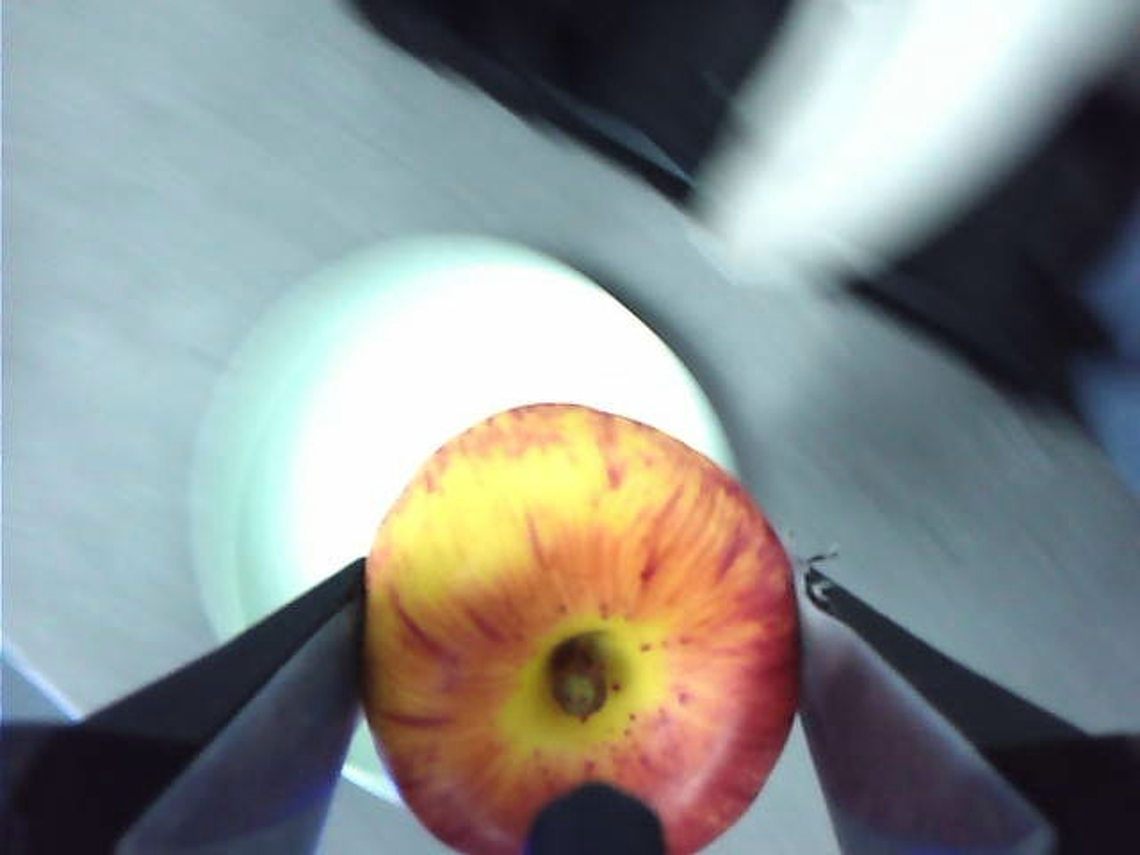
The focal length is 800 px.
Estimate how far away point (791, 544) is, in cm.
30.0
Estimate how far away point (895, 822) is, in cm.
9.4
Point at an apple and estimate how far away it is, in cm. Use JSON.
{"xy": [581, 624], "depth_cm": 10.6}
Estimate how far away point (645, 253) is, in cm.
32.9
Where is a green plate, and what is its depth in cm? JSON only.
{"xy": [447, 410], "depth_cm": 33.0}
